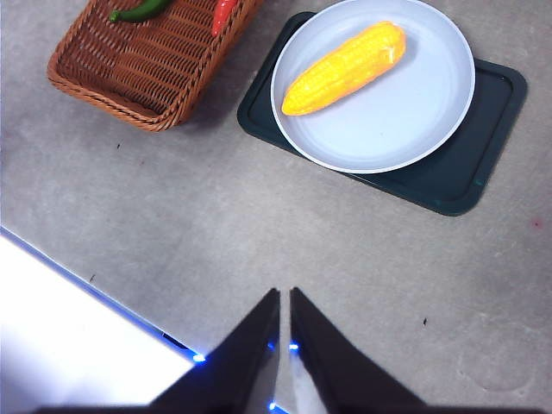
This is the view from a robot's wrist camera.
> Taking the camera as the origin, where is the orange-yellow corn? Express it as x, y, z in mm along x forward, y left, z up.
376, -88, 149
